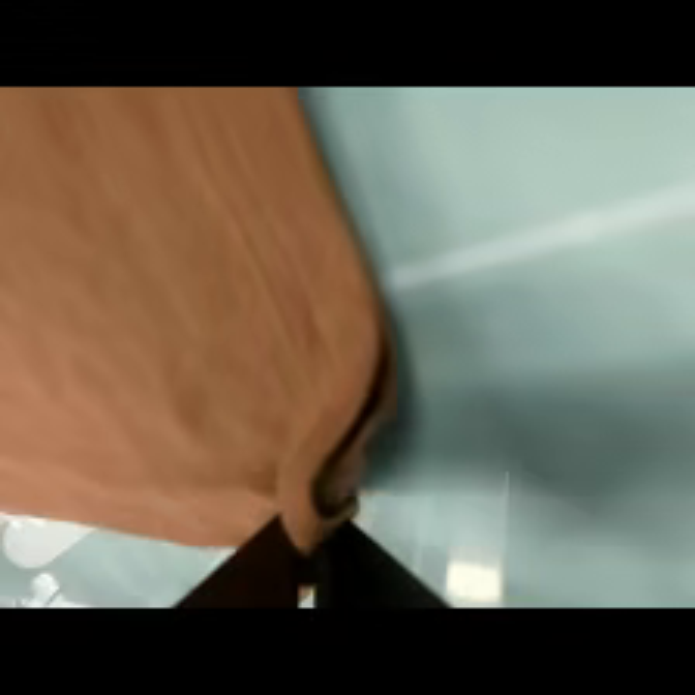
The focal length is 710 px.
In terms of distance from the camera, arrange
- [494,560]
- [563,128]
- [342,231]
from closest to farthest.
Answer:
[563,128]
[342,231]
[494,560]

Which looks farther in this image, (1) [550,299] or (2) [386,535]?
(2) [386,535]

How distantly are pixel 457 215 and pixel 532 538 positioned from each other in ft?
0.269

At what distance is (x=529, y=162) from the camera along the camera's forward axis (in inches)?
4.55

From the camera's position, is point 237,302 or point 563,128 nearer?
point 563,128

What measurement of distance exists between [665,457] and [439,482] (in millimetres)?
51

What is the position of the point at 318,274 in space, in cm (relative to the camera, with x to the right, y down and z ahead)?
(0.3, -2.3, 14.9)

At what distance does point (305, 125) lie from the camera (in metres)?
0.130

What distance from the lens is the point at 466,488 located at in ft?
0.551

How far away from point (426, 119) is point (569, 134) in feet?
0.076

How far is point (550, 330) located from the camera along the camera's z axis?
13.2 centimetres

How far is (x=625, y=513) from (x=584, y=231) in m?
0.065

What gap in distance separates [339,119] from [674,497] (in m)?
0.098

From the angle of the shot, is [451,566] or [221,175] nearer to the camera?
[221,175]

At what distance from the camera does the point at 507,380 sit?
14.3 centimetres

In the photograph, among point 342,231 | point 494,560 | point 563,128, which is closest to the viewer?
point 563,128

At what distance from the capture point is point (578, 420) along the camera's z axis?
5.55 inches

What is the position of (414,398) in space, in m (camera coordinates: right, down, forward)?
(0.025, 0.003, 0.158)

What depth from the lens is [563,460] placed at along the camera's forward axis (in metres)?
0.149

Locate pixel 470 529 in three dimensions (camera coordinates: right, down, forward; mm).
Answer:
(42, 35, 176)

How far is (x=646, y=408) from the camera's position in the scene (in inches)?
5.19

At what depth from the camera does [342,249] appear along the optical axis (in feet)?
0.466

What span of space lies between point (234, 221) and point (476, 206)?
0.168ft
